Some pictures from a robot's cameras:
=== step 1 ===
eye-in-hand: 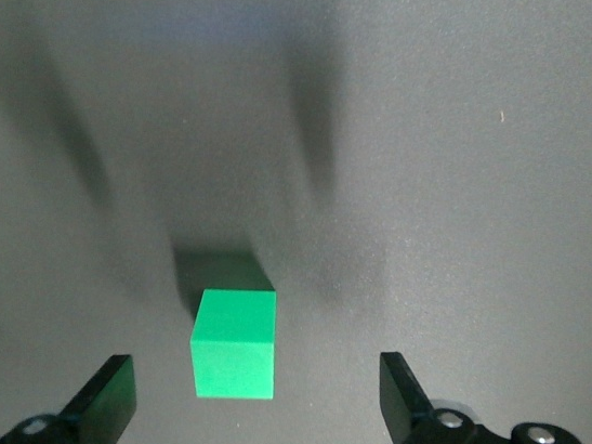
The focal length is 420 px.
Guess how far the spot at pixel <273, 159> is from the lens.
Somewhere near 16.7 cm.
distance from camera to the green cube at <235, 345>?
Maybe 17.2 cm.
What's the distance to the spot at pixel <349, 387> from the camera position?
Its depth is about 23.0 cm.
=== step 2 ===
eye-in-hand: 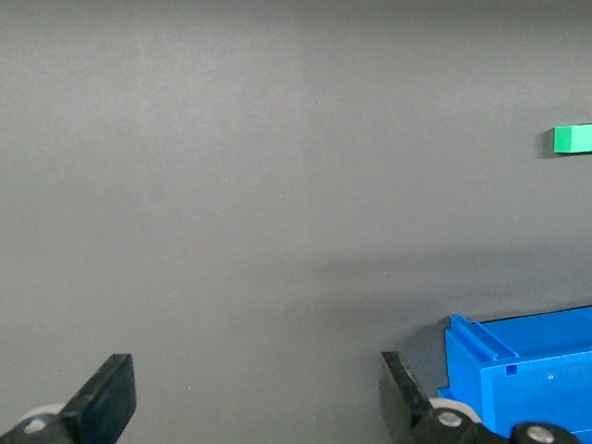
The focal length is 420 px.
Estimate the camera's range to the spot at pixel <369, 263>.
60.2 cm.
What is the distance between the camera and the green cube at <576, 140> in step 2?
I'd say 56.5 cm.
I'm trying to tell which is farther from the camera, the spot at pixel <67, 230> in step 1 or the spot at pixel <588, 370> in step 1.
The spot at pixel <588, 370> in step 1 is further away.
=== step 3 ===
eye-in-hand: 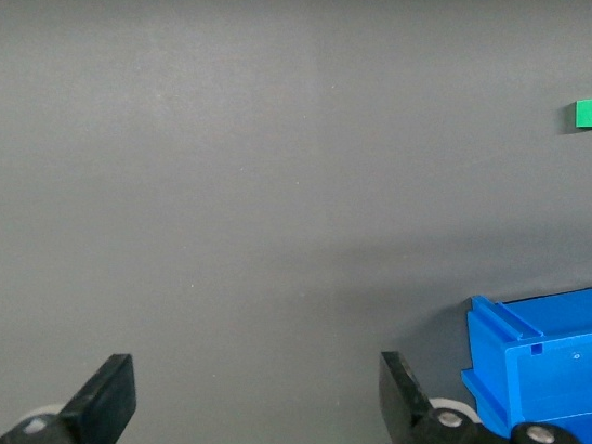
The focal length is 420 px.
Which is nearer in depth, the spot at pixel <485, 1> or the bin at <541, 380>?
The spot at pixel <485, 1> is nearer the lens.
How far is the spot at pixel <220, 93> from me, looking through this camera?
About 55.8 cm from the camera.
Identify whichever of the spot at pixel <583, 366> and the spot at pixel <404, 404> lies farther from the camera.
The farther one is the spot at pixel <583, 366>.
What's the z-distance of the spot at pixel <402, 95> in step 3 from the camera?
Approximately 56.5 cm.
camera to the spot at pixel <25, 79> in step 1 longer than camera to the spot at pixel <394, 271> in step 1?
nope
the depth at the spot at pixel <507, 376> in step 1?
Close to 22.8 cm.
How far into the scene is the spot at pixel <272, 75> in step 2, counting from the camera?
Looks like 55.7 cm.
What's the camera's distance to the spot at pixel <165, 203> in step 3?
It's about 57.9 cm away.
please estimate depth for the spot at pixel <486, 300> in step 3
That's 60.3 cm.
